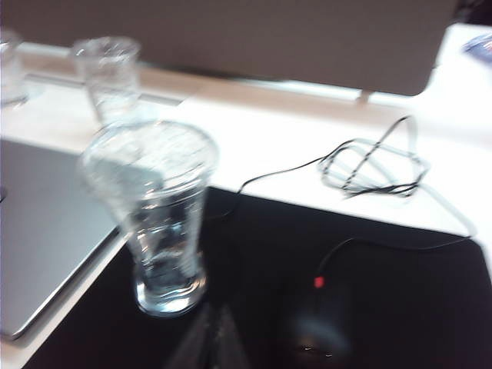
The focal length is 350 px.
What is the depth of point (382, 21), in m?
0.58
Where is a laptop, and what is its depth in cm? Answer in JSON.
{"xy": [55, 226], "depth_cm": 36.2}
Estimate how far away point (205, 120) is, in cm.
59.9
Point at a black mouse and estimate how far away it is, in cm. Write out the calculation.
Position in the image: (315, 328)
Edges: (278, 322), (350, 322)
Span in pixels = 350 - 278 = 72 px
Actual span ≈ 5.6 cm
Distance from the camera = focal length · actual span / span in pixels = 350 · 5.6 / 72 = 27.2 cm
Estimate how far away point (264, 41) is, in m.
0.66
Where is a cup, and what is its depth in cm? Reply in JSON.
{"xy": [149, 169], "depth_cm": 21.8}
